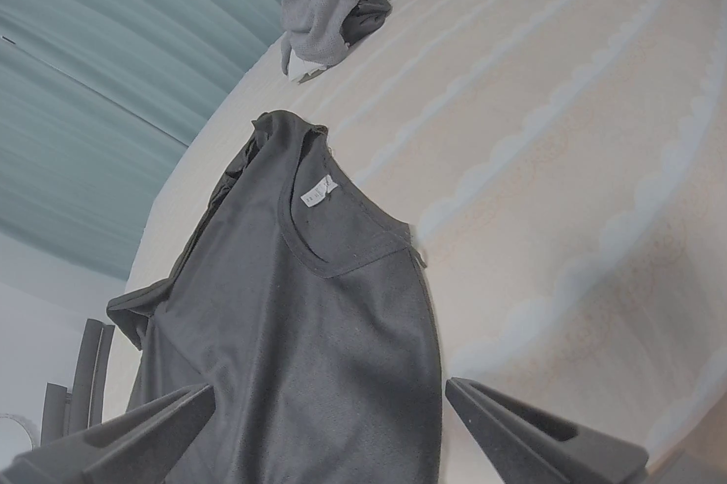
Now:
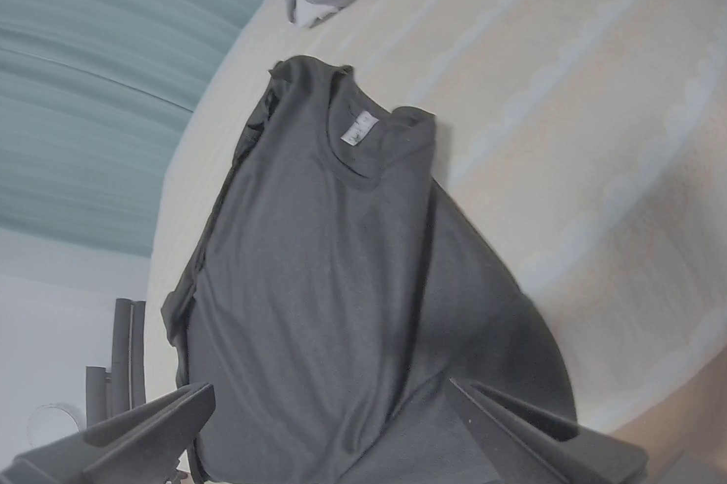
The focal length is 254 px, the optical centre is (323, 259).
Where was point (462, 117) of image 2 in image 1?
[416, 188]
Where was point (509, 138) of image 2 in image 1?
[459, 213]
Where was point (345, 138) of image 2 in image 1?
[304, 198]
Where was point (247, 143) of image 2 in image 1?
[223, 189]
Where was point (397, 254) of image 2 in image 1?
[337, 324]
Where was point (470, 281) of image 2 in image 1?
[402, 362]
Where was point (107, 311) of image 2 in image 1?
[76, 330]
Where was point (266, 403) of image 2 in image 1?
[206, 454]
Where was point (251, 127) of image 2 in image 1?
[228, 175]
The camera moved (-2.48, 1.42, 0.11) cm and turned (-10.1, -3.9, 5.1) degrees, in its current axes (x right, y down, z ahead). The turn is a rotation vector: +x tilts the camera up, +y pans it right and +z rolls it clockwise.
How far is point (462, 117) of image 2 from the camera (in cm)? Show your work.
Same point in image 1: (416, 188)
Lens distortion: too large to triangulate
Estimated depth: about 13.6 cm
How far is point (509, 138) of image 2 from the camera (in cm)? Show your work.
Same point in image 1: (459, 213)
Lens distortion: too large to triangulate
Estimated depth: about 11.4 cm
